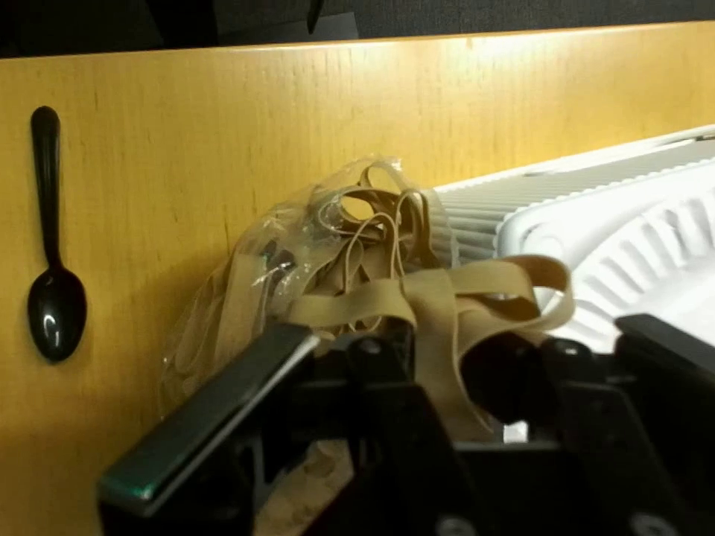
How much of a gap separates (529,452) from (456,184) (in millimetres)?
314

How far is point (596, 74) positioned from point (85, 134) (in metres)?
0.360

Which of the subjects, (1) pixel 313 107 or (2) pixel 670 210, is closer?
(2) pixel 670 210

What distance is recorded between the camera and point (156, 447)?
0.090 m

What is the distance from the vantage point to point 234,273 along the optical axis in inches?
9.62

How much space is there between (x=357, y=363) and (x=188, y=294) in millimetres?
273

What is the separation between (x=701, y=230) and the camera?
0.228 metres

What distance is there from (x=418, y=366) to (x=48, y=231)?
290 mm

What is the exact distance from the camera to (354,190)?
262mm

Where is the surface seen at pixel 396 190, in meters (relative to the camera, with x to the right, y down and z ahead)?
(0.020, -0.040, 0.287)

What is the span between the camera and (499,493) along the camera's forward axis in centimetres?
8.8

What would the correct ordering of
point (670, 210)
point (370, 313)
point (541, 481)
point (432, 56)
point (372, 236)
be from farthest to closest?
point (432, 56) → point (372, 236) → point (670, 210) → point (370, 313) → point (541, 481)

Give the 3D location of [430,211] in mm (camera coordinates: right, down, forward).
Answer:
(35, -27, 265)

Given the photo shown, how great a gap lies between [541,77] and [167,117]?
10.42 inches

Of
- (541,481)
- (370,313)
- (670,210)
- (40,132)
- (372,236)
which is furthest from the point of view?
(40,132)

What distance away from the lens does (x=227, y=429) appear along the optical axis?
96 millimetres

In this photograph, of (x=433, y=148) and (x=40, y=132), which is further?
(x=433, y=148)

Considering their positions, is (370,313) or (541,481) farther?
(370,313)

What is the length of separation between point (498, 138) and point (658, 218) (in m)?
0.199

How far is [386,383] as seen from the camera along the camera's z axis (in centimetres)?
10.8

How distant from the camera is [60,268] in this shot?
0.341 meters

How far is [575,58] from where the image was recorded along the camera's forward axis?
40.6 centimetres

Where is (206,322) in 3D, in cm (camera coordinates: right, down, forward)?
(-7.5, 2.7, 26.9)
